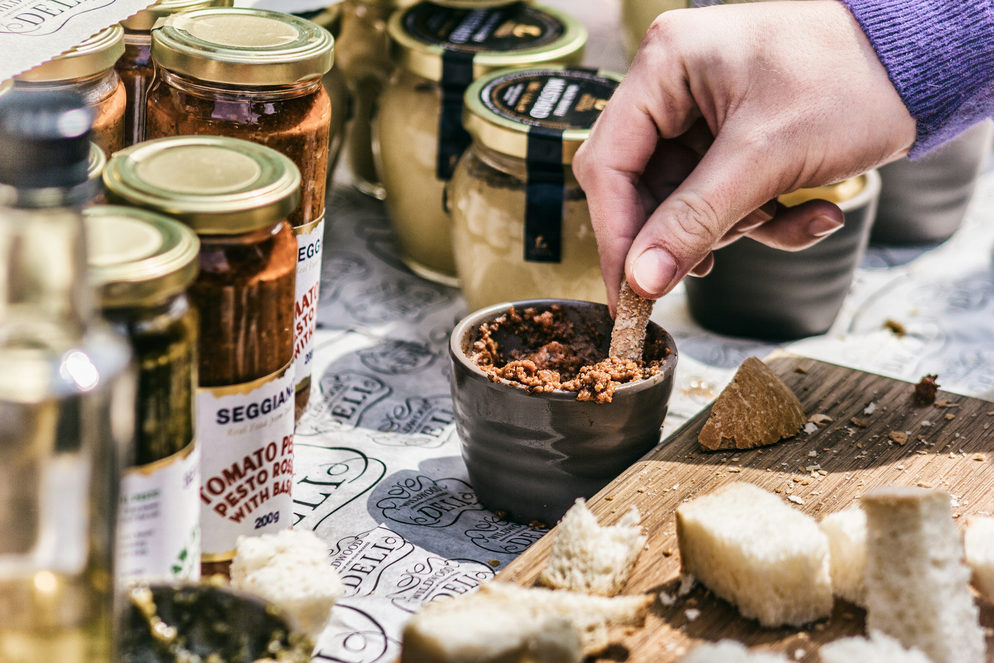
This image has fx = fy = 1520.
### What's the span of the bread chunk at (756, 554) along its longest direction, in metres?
0.059 metres

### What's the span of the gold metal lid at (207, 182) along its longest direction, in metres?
0.060 metres

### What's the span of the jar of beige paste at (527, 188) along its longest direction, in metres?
0.103 metres

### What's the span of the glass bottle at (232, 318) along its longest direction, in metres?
0.125 metres

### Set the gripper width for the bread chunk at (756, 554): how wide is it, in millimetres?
36 millimetres

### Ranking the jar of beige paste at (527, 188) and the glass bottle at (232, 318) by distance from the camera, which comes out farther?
The jar of beige paste

